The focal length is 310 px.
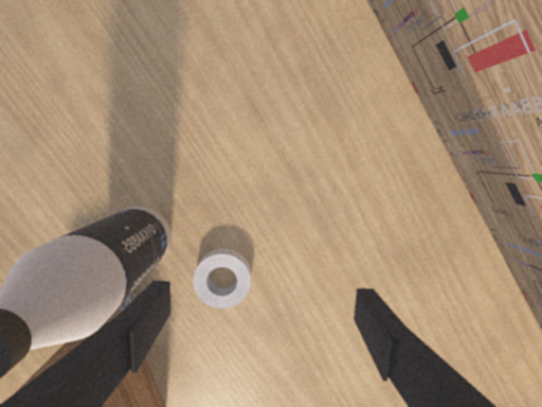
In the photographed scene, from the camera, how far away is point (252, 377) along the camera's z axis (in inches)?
14.34

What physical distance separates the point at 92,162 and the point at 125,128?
48 mm

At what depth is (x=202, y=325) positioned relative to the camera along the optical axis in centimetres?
35.1

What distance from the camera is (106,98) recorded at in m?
0.309

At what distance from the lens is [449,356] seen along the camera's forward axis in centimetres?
37.2

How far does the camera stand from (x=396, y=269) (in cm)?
35.2

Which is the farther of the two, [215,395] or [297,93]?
[215,395]

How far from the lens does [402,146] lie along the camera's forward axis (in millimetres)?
331

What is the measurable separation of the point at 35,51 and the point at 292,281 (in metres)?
0.343

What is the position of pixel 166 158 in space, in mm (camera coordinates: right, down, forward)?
(-107, -46, 321)

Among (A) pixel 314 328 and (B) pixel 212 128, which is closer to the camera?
(B) pixel 212 128

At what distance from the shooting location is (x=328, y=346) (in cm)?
36.3

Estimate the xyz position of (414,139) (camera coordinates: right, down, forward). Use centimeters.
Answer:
(15.1, -6.7, 33.0)

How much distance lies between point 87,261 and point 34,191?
190mm

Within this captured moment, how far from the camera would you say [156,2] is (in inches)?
11.73

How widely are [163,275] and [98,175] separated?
0.123 metres
